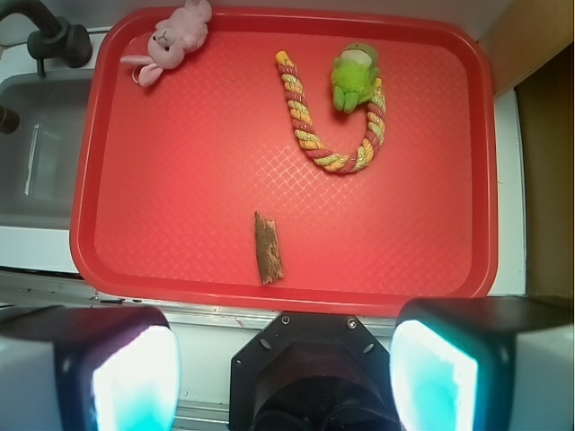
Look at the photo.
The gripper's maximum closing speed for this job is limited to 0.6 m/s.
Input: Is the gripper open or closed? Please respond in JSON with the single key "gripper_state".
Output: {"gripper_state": "open"}
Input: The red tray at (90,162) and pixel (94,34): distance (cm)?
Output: About 16.2 cm
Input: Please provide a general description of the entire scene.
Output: A red tray holds a pink plush rabbit, a small green plush toy, a twisted rope in red and yellow, and a piece of wood or bark. Part of a grey sink with a dark tap is visible on the left, and a brown wooden surface is on the right. Two gripper fingers, glowing pale blue-green, are visible at the bottom of the view.
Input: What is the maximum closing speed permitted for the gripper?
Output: The maximum permitted closing speed is 0.6 m/s.
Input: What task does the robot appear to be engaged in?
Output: Picking up or sorting small objects
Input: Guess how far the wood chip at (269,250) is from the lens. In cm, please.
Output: About 27.1 cm
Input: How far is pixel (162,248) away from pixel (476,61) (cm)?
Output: About 37.2 cm
